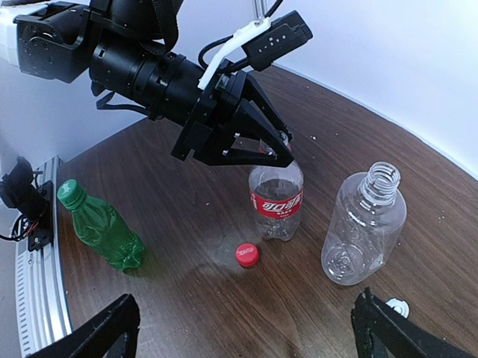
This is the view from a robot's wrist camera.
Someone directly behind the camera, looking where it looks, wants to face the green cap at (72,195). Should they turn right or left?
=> left
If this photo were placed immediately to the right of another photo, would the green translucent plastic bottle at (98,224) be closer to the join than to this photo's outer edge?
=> yes
